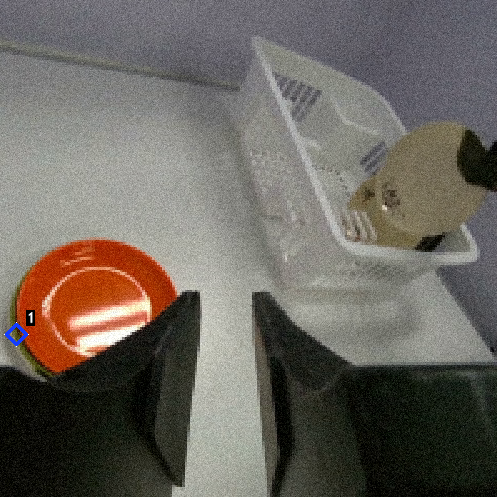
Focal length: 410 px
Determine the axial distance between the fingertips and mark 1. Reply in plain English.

Still 8.4 centimeters.

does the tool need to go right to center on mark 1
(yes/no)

No.

